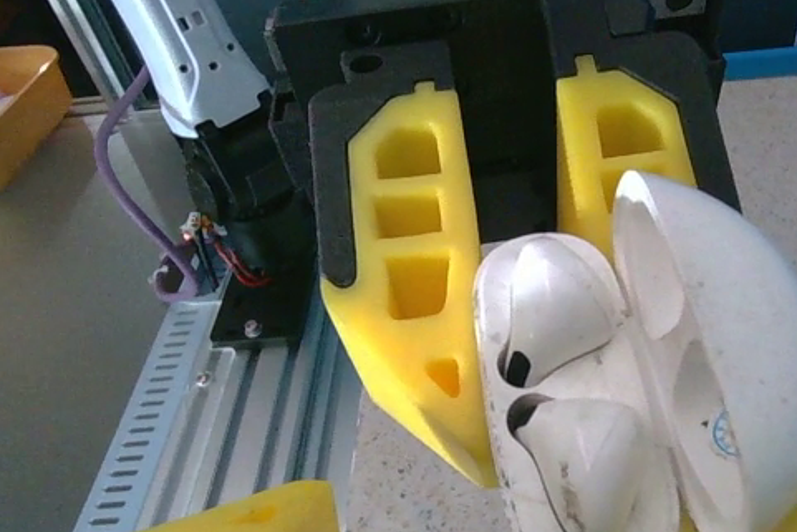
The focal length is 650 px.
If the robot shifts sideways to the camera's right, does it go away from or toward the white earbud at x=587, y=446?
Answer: toward
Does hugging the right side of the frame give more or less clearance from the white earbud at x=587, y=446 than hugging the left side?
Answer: less
